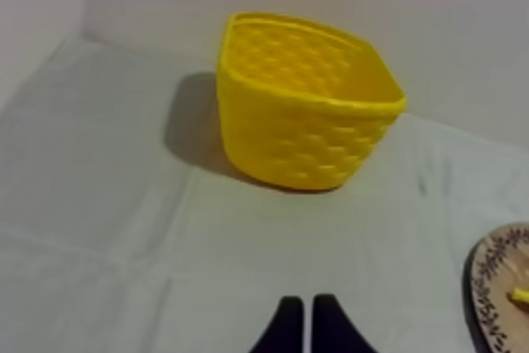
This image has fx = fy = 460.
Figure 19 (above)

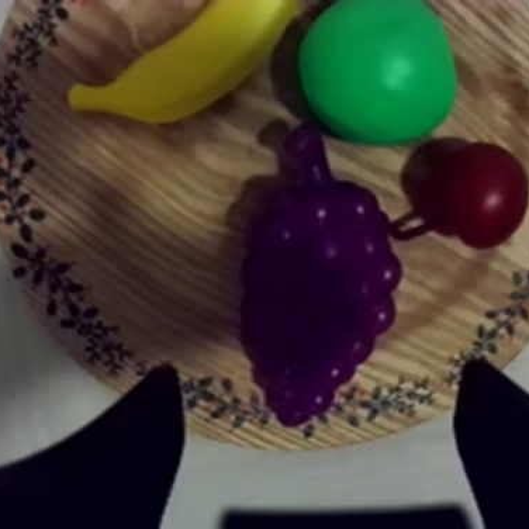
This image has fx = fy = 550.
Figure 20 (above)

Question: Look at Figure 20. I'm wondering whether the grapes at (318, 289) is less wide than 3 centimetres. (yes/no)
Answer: No

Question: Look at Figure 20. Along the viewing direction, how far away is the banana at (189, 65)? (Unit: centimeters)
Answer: 21.1 centimetres

